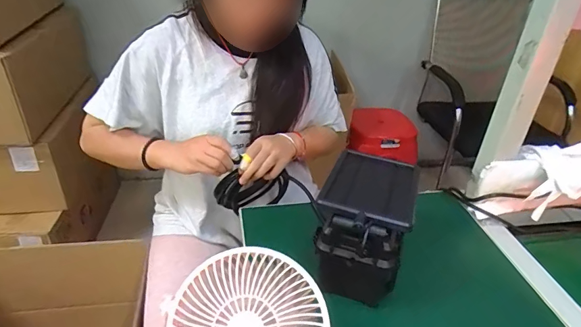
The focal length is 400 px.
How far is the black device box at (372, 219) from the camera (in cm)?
56.1
